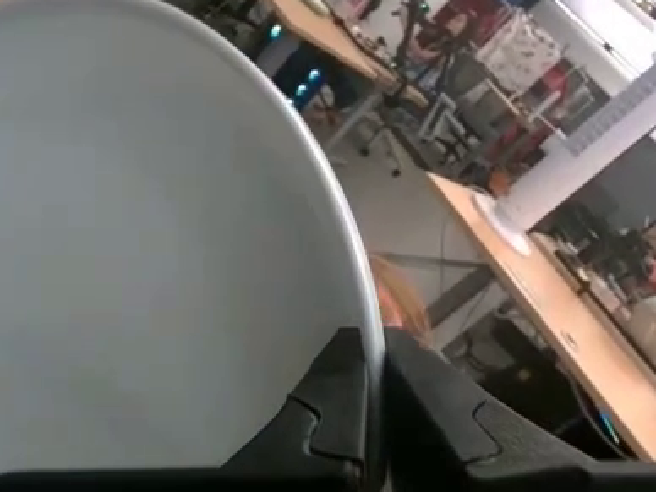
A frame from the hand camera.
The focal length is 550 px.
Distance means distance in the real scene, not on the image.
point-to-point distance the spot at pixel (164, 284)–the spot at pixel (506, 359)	2.1 meters
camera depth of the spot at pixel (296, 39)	2.8 meters
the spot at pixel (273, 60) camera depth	2.8 meters
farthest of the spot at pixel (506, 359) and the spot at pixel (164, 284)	the spot at pixel (506, 359)
